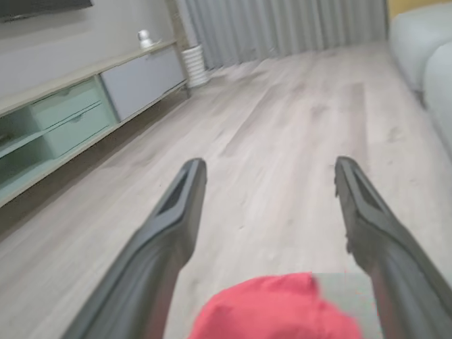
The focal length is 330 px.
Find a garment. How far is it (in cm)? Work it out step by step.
Location: (267, 325)
Opposite edges: (195, 321), (355, 321)
Span in pixels = 355 - 195 = 160 px
True span ~ 13.9 cm
Distance from the camera = focal length * true span / span in pixels = 330 * 13.9 / 160 = 28.7 cm
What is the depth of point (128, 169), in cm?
176.4
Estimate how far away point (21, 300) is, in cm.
101.6
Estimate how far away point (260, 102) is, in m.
2.32
